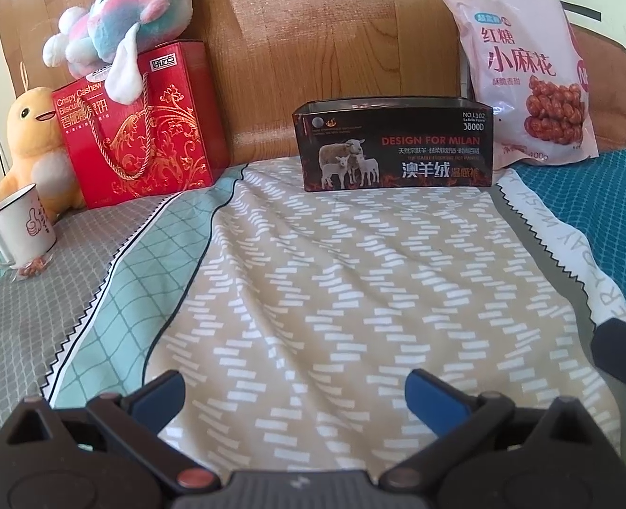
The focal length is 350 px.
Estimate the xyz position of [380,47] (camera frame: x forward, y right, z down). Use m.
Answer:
(0.427, 0.096, -0.294)

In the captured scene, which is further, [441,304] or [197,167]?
[197,167]

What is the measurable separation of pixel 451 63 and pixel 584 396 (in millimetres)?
470

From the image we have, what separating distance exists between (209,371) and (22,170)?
0.463m

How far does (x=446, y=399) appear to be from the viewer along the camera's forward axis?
9.7 cm

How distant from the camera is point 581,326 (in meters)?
0.163

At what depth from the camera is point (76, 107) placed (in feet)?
1.196

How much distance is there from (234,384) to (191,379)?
24mm

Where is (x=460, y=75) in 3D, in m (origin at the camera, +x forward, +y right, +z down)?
(0.447, 0.223, -0.275)

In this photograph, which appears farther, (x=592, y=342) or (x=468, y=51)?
(x=468, y=51)

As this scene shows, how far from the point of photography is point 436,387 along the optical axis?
0.343ft

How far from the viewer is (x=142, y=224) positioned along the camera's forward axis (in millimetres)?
344

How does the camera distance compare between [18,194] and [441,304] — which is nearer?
[441,304]

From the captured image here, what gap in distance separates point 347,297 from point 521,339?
10.9 cm

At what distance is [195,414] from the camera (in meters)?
0.149

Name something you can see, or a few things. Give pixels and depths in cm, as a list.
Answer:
- pastel plush [126,18]: 28.5 cm
- small wrapped snack [34,266]: 30.6 cm
- yellow duck plush [31,141]: 35.8 cm
- white mug [17,227]: 31.3 cm
- black open-topped box [394,144]: 32.9 cm
- pink snack bag [526,76]: 31.6 cm

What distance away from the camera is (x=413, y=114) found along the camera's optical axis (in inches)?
12.27

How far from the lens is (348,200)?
33.4 centimetres
